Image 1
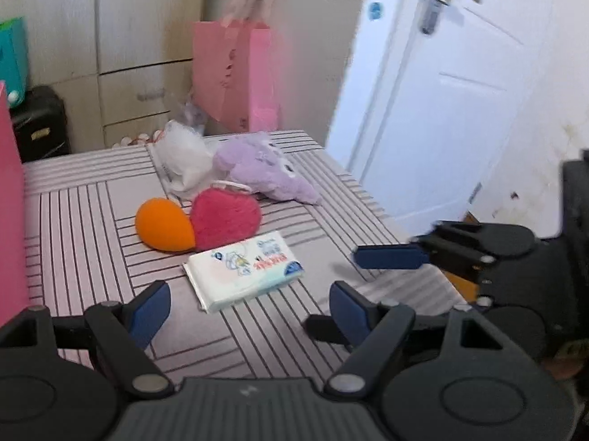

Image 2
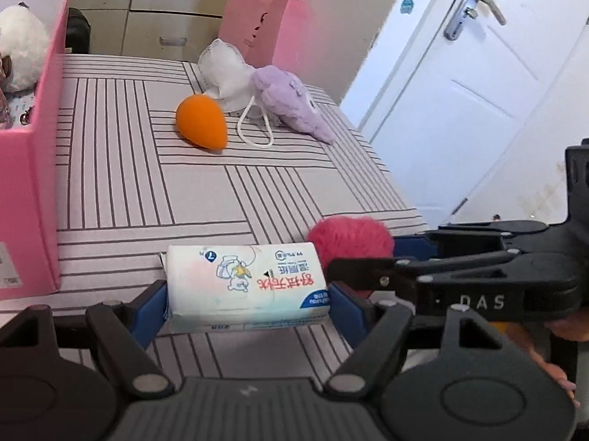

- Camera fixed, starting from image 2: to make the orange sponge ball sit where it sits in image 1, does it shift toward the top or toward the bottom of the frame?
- Toward the bottom
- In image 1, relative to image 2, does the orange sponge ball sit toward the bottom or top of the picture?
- Bottom
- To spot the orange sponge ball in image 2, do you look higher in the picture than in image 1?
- Yes
